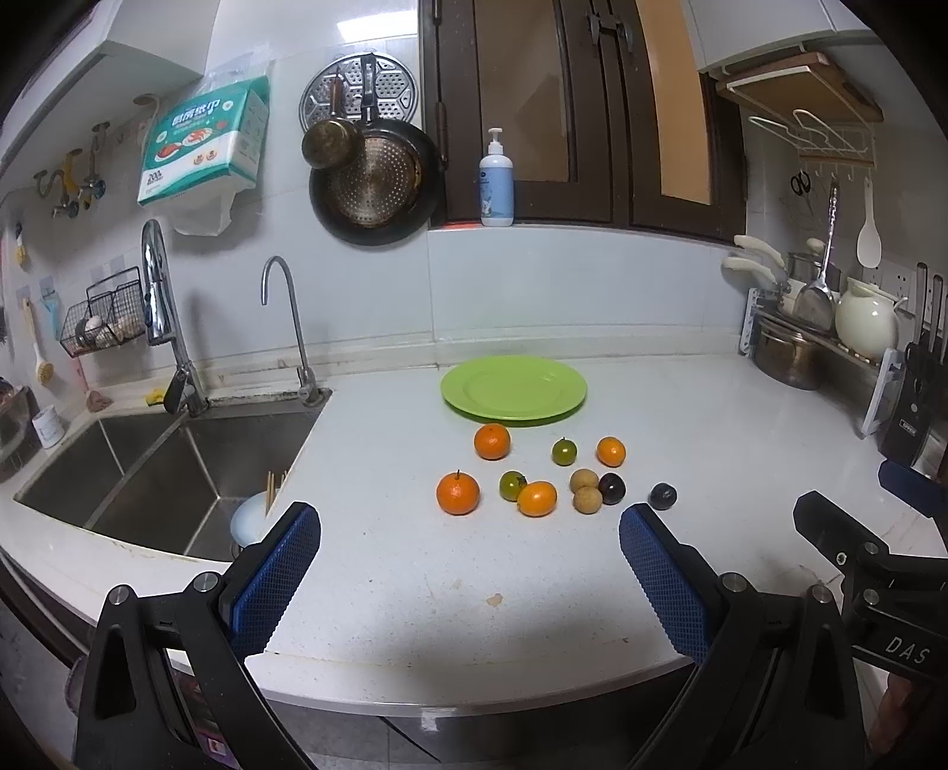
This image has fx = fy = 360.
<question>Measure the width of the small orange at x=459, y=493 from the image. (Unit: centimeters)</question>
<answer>Best guess: 3.9 cm.</answer>
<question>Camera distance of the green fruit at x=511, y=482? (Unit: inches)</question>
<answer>It's 13.2 in away.</answer>
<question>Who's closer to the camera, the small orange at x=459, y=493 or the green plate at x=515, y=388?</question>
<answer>Looks like the small orange.</answer>
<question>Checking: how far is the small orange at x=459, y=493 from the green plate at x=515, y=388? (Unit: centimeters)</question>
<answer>Just about 27.0 cm.</answer>
